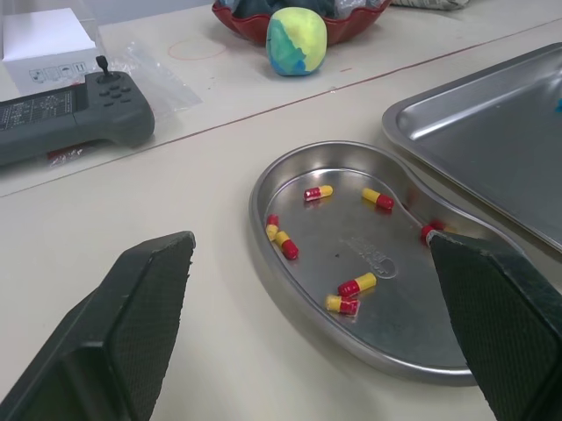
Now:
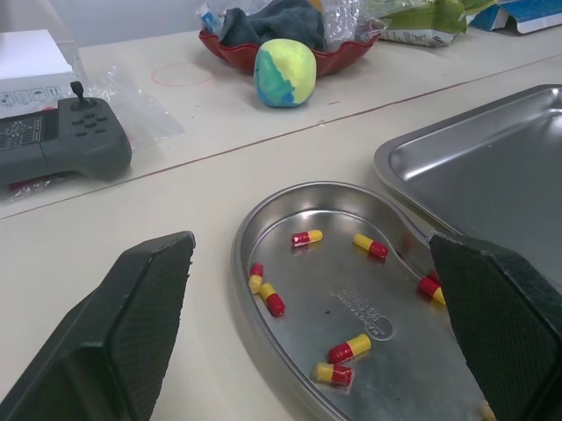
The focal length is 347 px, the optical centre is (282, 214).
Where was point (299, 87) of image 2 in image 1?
[311, 54]
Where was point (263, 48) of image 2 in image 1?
[275, 17]
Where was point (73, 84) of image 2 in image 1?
[98, 58]
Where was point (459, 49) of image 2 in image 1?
[475, 11]
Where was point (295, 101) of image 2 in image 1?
[306, 69]
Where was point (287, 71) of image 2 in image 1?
[298, 39]
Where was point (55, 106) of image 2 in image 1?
[82, 81]
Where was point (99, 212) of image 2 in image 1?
[128, 176]
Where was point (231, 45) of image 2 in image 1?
[243, 16]
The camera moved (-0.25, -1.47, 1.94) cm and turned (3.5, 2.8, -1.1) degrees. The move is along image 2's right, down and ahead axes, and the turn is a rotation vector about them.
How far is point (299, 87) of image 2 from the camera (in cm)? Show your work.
Same point in image 1: (311, 54)
Lens distortion: small
Corrected for the turn = (311, 54) rotated by (-3.5, -2.8, 1.1) degrees = (296, 80)
Shift in y = 80 − 87 = -7 px, too small to triangulate
Depth ≈ 34.5 cm
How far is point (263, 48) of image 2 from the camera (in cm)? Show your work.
Same point in image 1: (275, 17)
Lens distortion: small
Corrected for the turn = (275, 17) rotated by (-3.5, -2.8, 1.1) degrees = (262, 44)
Shift in y = 44 − 48 = -4 px, too small to triangulate
Depth ≈ 33.9 cm
